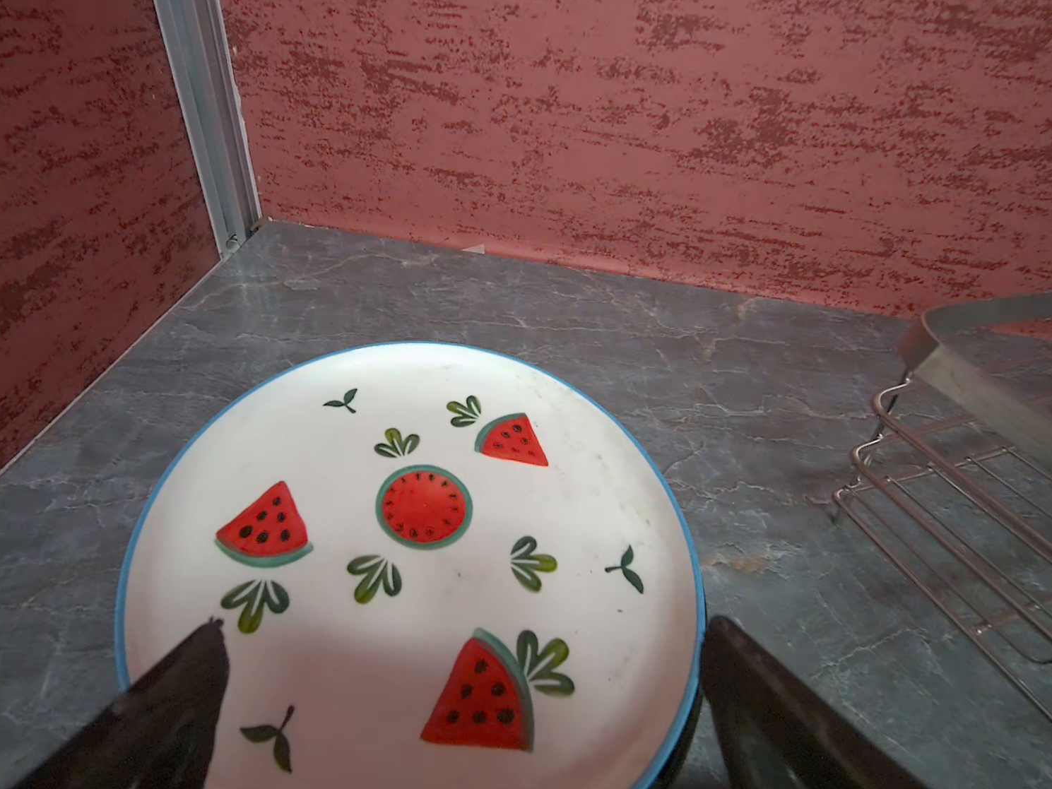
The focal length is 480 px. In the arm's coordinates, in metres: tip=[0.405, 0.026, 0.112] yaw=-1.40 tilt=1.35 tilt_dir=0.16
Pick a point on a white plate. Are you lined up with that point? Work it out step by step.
White plate: pixel (371, 611)
Where the gripper would land if lowered vertically: (441, 757)
Gap right in the picture ≈ -0.026 m
Gap up in the picture ≈ 0.039 m
Picture right, in the arm's axes = (cos(yaw), sin(yaw)) = (cos(-1.40), sin(-1.40)) = (0.170, -0.985)
Picture up, in the arm's axes = (-sin(yaw), cos(yaw)) = (0.985, 0.170)
Move = gap right × picture right + gap up × picture up = -0.026 × (0.170, -0.985) + 0.039 × (0.985, 0.170) = (0.034, 0.032) m
Target = tip + move = (0.405, 0.026) + (0.034, 0.032) = (0.439, 0.058) m
Length of the move = √(0.034² + 0.032²) = 0.047 m
Lined up (within 0.02 m)? 0.047 ≥ 0.02, so no
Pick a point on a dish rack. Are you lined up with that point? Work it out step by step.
Dish rack: pixel (1021, 487)
Where the gripper would land if lowered vertically: (441, 757)
Gap right in the picture ≈ 0.334 m
Gap up in the picture ≈ 0.130 m
Picture right, in the arm's axes = (cos(yaw), sin(yaw)) = (cos(-1.40), sin(-1.40)) = (0.170, -0.985)
Picture up, in the arm's axes = (-sin(yaw), cos(yaw)) = (0.985, 0.170)
Move = gap right × picture right + gap up × picture up = 0.334 × (0.170, -0.985) + 0.130 × (0.985, 0.170) = (0.185, -0.307) m
Target = tip + move = (0.405, 0.026) + (0.185, -0.307) = (0.590, -0.281) m
Length of the move = √(0.185² + (-0.307)²) = 0.358 m
Lined up (within 0.02 m)? 0.358 ≥ 0.02, so no
